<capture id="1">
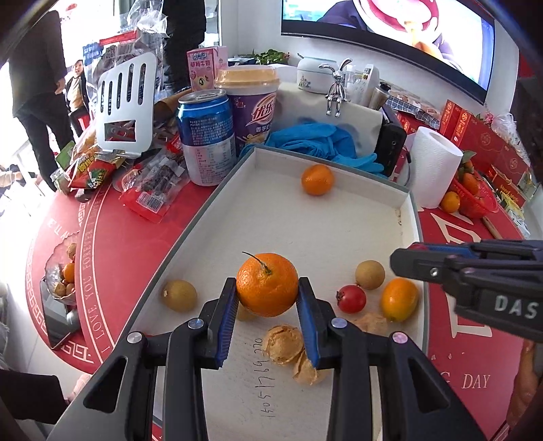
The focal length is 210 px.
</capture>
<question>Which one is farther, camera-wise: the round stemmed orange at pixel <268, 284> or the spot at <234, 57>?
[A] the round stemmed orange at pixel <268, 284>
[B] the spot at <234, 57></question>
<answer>B</answer>
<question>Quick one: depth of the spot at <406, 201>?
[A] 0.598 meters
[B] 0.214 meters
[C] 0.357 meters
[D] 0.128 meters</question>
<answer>B</answer>
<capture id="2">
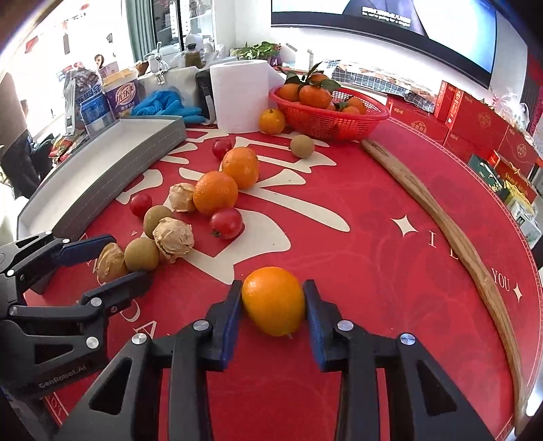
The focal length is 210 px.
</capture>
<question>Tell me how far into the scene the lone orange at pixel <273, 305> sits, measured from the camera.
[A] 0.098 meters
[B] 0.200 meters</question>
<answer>A</answer>
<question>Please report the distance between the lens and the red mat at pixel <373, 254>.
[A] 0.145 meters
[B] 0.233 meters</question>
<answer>A</answer>
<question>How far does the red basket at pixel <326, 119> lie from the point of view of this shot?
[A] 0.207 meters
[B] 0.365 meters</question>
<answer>A</answer>
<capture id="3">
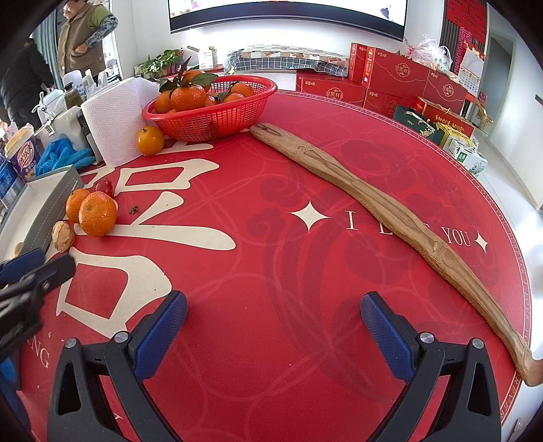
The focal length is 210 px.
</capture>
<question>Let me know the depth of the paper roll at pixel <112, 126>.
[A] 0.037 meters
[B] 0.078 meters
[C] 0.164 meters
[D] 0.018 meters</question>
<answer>C</answer>
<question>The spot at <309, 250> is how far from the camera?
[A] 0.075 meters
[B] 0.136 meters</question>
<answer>B</answer>
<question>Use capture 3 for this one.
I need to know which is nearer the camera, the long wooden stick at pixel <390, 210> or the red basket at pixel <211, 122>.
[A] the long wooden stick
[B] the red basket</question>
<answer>A</answer>
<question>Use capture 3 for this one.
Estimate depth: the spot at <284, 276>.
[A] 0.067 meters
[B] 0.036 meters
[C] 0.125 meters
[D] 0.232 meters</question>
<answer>C</answer>
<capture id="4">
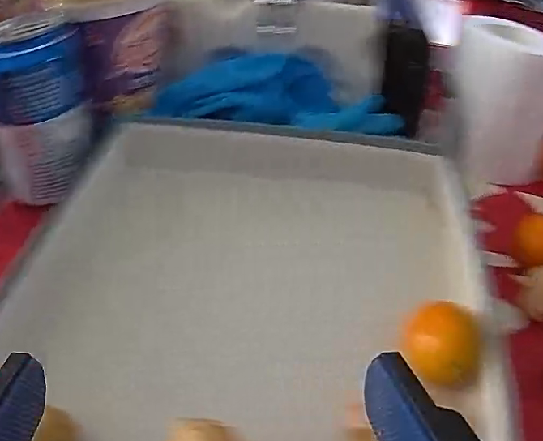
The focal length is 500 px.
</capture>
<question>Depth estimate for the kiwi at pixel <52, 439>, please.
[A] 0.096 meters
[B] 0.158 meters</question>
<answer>B</answer>
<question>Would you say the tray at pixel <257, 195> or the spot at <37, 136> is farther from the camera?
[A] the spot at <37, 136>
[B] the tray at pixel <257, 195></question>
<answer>B</answer>
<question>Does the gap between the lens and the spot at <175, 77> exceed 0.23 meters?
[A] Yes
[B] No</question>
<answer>A</answer>
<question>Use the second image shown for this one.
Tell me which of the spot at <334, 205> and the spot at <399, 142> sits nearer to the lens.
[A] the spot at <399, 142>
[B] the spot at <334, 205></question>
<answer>B</answer>
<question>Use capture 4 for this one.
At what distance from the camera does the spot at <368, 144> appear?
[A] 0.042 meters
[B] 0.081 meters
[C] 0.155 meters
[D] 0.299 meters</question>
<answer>D</answer>
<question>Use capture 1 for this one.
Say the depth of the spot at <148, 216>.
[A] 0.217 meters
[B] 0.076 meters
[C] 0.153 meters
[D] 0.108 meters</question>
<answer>A</answer>
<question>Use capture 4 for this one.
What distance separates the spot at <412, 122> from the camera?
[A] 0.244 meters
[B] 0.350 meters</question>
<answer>B</answer>
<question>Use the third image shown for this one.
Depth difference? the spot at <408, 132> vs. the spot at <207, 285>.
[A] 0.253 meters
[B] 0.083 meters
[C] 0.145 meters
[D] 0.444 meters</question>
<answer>C</answer>
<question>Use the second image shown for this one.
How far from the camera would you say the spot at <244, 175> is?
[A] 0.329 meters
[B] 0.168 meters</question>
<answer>B</answer>
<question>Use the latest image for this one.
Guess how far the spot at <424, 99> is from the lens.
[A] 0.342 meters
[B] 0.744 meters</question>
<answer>A</answer>
